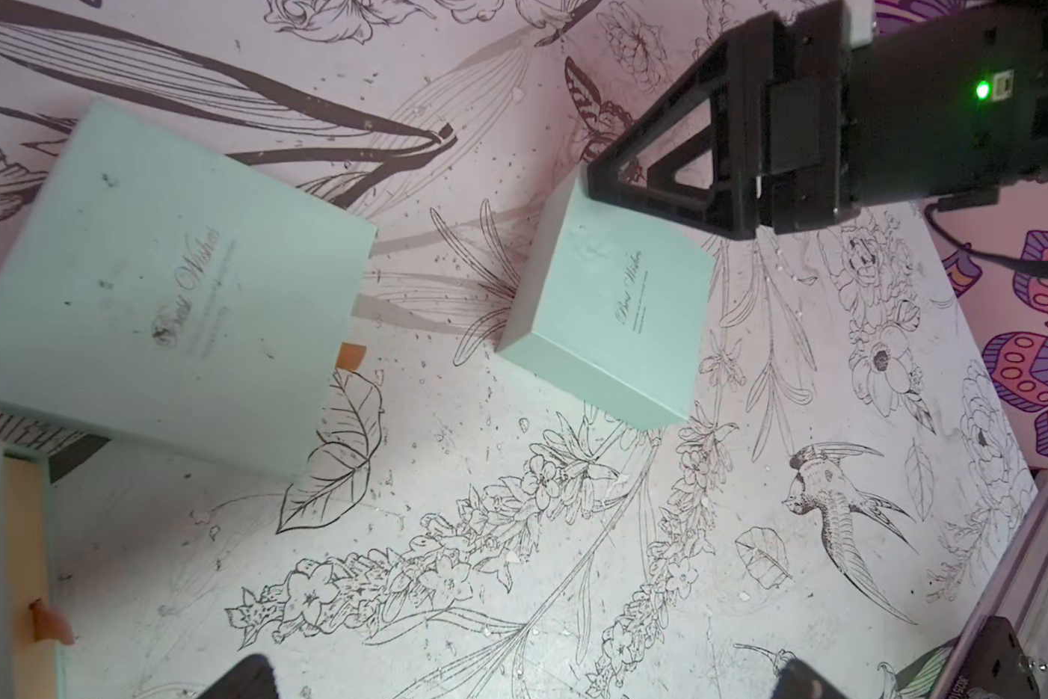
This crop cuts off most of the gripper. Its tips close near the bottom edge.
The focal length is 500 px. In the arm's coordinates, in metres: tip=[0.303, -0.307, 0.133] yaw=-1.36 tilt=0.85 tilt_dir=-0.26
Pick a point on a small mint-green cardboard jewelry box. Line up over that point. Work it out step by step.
Small mint-green cardboard jewelry box: at (608, 319)
Spot straight below the gripper: (383, 615)
Gap right in the picture: about 0.085 m
Gap up in the picture: about 0.119 m
Picture right, in the arm's axes = (cos(yaw), sin(yaw)) = (cos(-1.36), sin(-1.36)) = (0.209, -0.978)
Picture up, in the arm's axes = (-sin(yaw), cos(yaw)) = (0.978, 0.209)
Move = gap right * picture right + gap up * picture up = 0.085 * (0.209, -0.978) + 0.119 * (0.978, 0.209) = (0.134, -0.058) m
Goal = tip + move = (0.303, -0.307) + (0.134, -0.058) = (0.437, -0.365) m
Length of the move = sqrt(0.134^2 + (-0.058)^2) = 0.146 m
Already lined up (within 0.02 m)? 0.146 >= 0.02, so no
